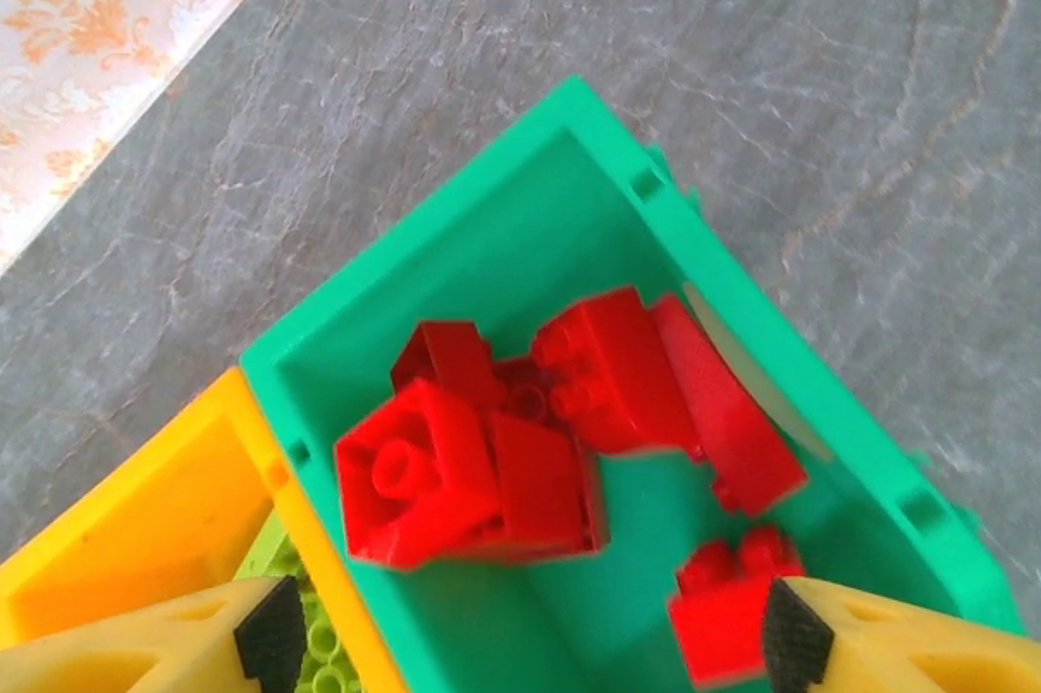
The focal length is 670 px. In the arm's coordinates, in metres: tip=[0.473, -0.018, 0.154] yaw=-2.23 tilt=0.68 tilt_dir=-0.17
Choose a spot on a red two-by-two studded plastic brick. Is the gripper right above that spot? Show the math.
Red two-by-two studded plastic brick: at (716, 611)
Where the gripper would land: (680, 516)
Gap right in the image ≈ 0.017 m
Gap up in the image ≈ -0.014 m
Image right, in the arm's axes = (cos(yaw), sin(yaw)) = (cos(-2.23), sin(-2.23)) = (-0.612, -0.790)
Image up, in the arm's axes = (-sin(yaw), cos(yaw)) = (0.790, -0.612)
Move = gap right · image right + gap up · image up = 0.017 · (-0.612, -0.790) + (-0.014) · (0.790, -0.612) = (-0.021, -0.005) m
New position = tip + move = (0.473, -0.018) + (-0.021, -0.005) = (0.452, -0.023) m
Distance to move = √((-0.021)² + (-0.005)²) = 0.022 m
Lined up (within 0.02 m)? 0.022 ≥ 0.02, so no
